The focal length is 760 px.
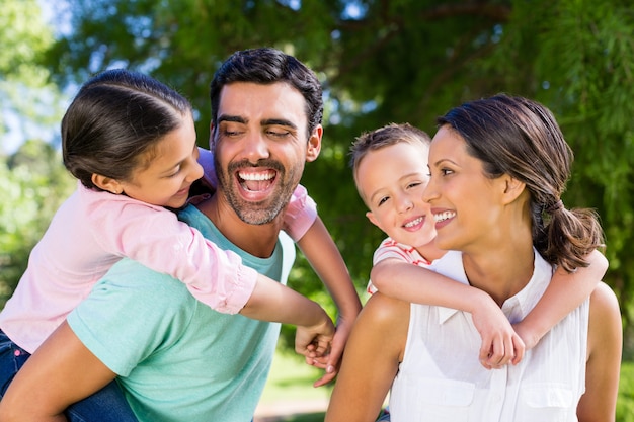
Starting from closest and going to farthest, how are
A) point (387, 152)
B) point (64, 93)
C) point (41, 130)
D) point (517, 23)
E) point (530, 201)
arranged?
point (530, 201), point (387, 152), point (517, 23), point (64, 93), point (41, 130)

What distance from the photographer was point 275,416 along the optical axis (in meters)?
10.1

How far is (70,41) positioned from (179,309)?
12.9ft

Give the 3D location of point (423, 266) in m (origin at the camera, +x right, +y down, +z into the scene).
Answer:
(0.31, 0.16, 2.18)

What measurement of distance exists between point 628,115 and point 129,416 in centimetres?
243

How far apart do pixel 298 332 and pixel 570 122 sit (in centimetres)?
179

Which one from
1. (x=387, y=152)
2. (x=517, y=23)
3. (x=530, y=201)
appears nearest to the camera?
(x=530, y=201)

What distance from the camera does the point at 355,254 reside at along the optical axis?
4.53m

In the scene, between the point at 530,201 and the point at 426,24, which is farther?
the point at 426,24

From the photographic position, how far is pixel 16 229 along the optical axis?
12.8 metres

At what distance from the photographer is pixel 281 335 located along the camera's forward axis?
266 inches

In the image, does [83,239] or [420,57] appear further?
[420,57]

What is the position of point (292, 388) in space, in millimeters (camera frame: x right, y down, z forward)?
(-507, 3620, 15547)

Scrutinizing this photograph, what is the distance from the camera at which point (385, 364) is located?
6.57 feet

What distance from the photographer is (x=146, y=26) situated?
529 centimetres

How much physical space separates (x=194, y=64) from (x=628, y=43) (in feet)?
8.32

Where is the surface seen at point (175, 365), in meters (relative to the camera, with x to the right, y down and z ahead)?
(-0.41, 0.45, 2.21)

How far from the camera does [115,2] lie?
534 cm

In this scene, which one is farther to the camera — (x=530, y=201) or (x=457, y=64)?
(x=457, y=64)

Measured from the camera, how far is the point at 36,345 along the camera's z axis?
2.25 m

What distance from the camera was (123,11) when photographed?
5.25m

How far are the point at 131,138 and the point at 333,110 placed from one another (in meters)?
3.51

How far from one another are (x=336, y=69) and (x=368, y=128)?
0.46 meters
